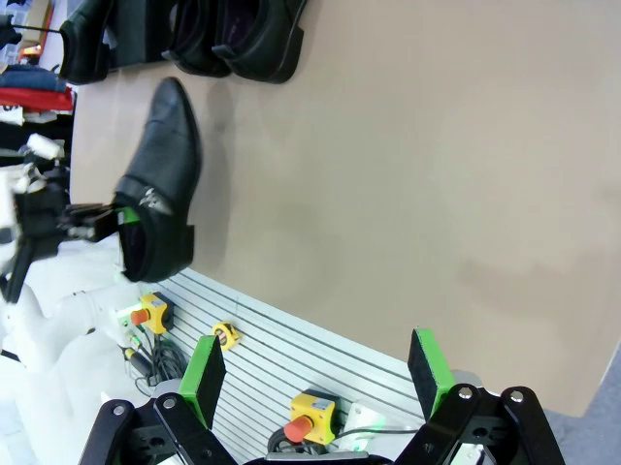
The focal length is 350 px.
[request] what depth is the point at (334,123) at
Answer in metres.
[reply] That's 0.381 metres.
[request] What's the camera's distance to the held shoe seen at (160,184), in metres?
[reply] It's roughly 0.403 metres from the lens.
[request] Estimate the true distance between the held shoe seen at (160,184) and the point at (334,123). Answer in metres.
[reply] Just about 0.222 metres.
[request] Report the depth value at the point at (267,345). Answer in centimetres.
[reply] About 67.0 centimetres from the camera.
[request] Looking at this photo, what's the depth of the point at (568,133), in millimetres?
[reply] Estimated at 249 millimetres.
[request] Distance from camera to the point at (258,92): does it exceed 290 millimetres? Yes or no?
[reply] Yes
